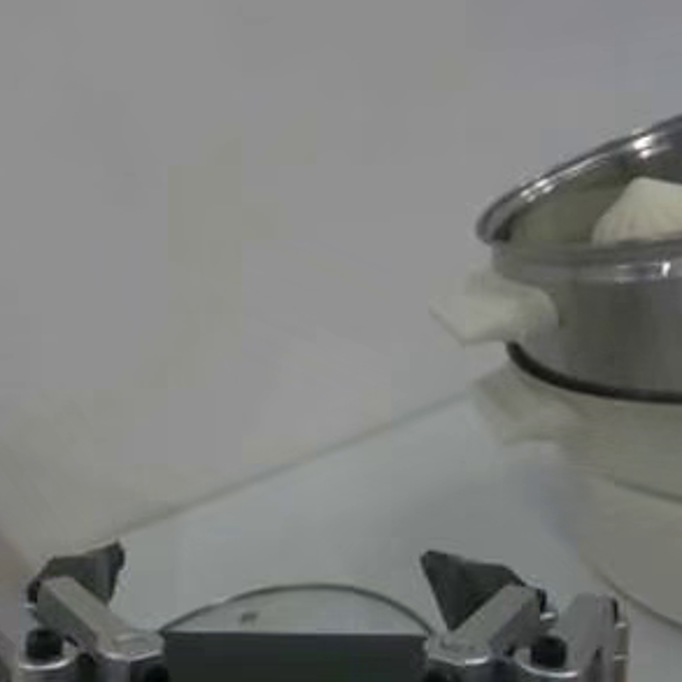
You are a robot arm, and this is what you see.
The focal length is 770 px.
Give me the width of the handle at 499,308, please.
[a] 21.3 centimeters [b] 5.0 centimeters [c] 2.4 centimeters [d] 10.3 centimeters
b
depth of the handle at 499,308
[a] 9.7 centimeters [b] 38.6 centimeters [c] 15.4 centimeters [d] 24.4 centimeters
b
